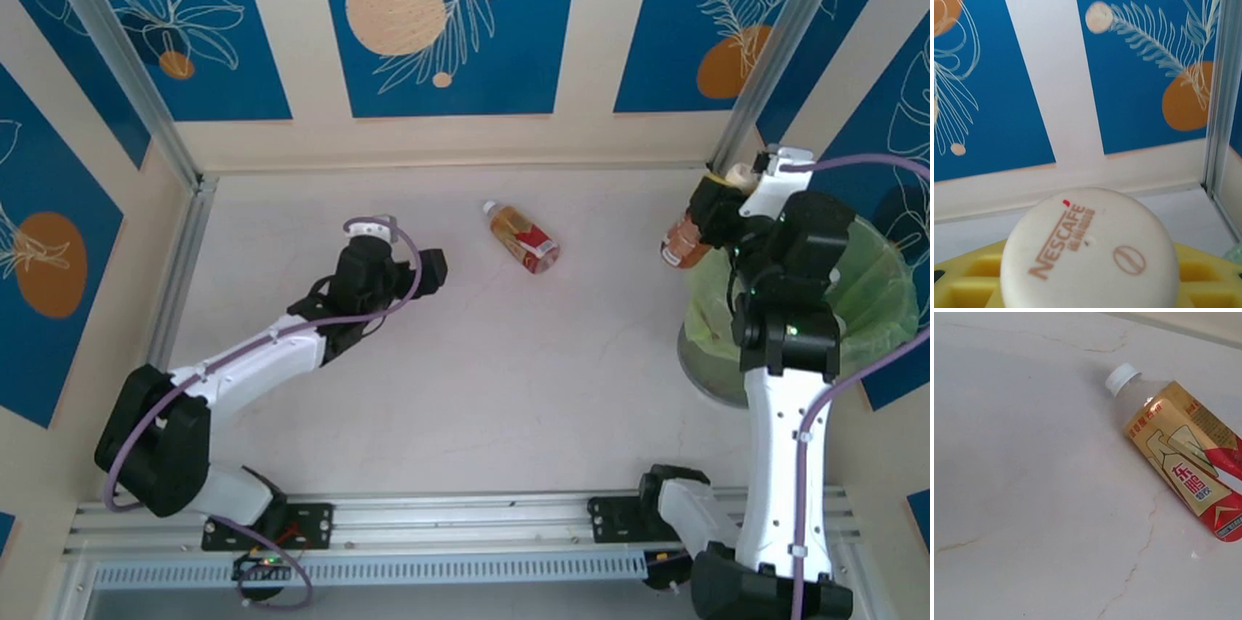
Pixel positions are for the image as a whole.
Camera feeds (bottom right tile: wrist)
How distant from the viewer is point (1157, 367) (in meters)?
0.458

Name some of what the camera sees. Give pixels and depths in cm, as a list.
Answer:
- table (956, 435): 30.4 cm
- red-and-gold bottle (1199, 461): 32.8 cm

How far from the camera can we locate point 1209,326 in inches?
22.07

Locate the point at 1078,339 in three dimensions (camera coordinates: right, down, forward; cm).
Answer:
(-1.0, -13.3, 42.4)

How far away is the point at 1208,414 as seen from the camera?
34.2 cm

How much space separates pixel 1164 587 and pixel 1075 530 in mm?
84

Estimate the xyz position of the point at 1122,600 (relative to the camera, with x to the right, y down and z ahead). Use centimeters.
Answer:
(2.5, 9.9, 29.1)

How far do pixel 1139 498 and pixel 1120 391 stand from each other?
0.319ft

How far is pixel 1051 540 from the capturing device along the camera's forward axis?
29.2 cm

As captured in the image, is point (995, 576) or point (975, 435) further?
point (975, 435)

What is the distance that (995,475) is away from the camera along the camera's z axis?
0.300 meters

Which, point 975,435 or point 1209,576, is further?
point 1209,576

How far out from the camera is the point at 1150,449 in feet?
1.143

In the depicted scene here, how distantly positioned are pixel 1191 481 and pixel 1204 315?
0.996 ft

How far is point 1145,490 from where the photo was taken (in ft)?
1.163

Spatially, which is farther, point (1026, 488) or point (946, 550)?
point (1026, 488)

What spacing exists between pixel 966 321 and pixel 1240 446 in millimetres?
271

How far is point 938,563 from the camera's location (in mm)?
251
